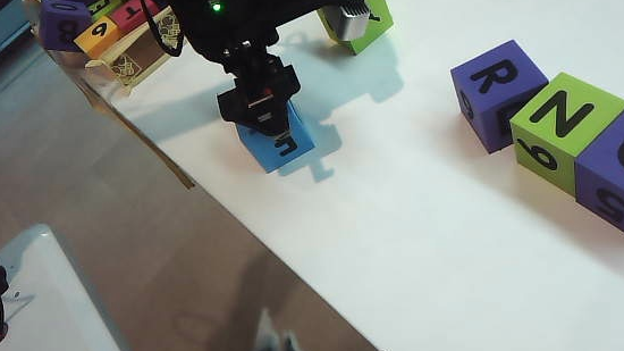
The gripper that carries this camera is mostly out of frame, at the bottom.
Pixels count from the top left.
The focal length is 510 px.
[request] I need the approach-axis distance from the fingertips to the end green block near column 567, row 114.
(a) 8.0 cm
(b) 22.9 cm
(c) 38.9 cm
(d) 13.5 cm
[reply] b
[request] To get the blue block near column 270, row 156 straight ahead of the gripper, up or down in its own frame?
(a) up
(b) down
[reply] b
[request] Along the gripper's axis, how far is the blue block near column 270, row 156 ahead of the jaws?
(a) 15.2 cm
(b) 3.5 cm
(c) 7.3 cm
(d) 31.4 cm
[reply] d
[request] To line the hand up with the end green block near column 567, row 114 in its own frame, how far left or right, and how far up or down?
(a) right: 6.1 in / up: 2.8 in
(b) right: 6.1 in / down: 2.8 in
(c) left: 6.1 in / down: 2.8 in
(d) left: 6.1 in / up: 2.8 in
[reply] b
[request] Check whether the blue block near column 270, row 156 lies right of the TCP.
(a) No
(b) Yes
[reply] a
